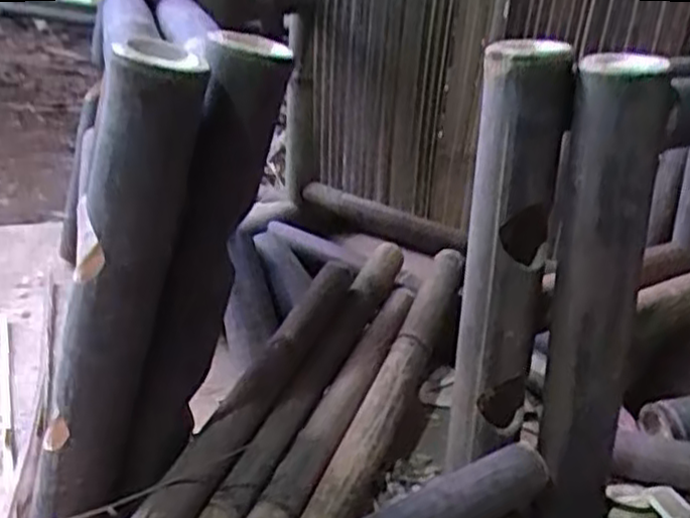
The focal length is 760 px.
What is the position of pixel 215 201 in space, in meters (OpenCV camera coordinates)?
(-0.107, -0.048, 0.621)

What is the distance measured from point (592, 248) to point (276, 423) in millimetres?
377

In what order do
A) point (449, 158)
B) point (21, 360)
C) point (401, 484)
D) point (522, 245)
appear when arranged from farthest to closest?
1. point (449, 158)
2. point (21, 360)
3. point (401, 484)
4. point (522, 245)

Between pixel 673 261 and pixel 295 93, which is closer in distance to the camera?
pixel 673 261

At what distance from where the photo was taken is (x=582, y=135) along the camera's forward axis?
0.669 m

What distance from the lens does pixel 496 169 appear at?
27.29 inches

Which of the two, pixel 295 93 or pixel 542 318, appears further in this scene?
pixel 295 93

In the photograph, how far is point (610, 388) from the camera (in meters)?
0.743

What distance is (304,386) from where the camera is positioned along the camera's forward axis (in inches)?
33.86

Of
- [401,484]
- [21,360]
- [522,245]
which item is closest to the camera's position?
[522,245]

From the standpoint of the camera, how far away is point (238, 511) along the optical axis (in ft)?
2.432

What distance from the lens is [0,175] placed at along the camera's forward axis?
1919 millimetres

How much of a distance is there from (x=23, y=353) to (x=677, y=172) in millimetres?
880

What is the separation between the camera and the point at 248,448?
0.777 m

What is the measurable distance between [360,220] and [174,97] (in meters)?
0.804

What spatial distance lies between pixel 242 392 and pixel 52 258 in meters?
0.566

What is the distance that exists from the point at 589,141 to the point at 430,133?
1.815 feet

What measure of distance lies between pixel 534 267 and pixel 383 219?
0.571 meters

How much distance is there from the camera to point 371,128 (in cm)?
125.8

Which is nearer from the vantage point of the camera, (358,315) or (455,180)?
(358,315)

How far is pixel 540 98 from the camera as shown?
0.656 metres

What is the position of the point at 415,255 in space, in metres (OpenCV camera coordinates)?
(0.118, -0.006, 1.278)

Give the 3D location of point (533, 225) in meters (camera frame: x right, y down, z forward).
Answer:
(0.178, -0.032, 0.724)
